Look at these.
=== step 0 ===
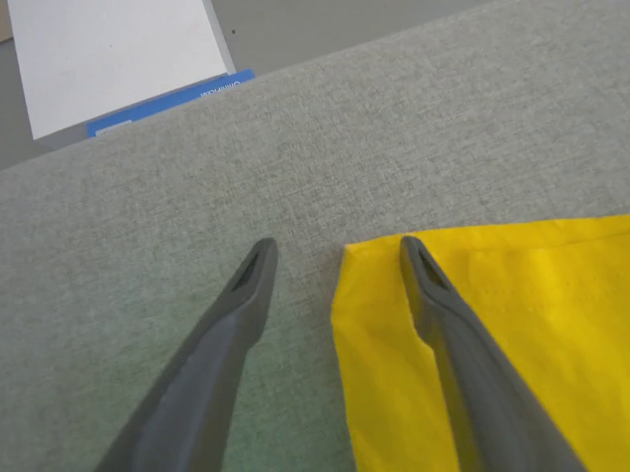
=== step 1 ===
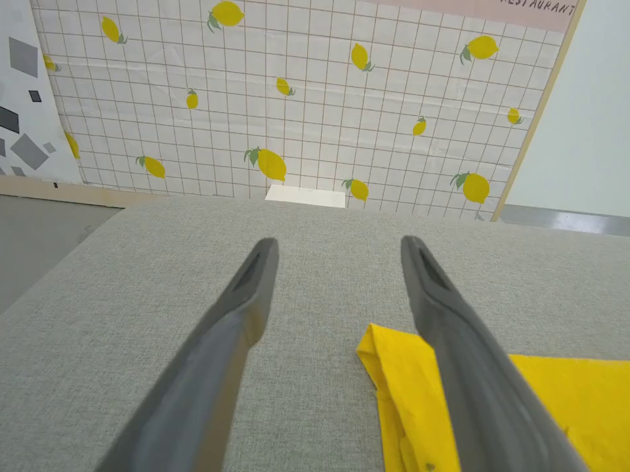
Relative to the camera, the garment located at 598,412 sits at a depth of 19.6 cm.
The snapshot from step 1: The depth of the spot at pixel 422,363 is 21.0 cm.
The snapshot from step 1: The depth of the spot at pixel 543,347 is 24.0 cm.
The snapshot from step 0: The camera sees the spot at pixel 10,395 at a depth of 10.4 cm.
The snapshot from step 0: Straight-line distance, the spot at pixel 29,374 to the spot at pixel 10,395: 0.9 cm.
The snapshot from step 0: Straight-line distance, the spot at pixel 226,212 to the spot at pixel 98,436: 8.1 cm.
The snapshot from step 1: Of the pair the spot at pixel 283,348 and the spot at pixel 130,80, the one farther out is the spot at pixel 130,80.
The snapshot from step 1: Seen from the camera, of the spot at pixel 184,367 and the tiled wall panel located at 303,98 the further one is the tiled wall panel located at 303,98.
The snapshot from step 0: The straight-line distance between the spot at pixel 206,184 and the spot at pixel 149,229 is 2.5 cm.
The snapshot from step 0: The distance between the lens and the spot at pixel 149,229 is 11.3 cm.
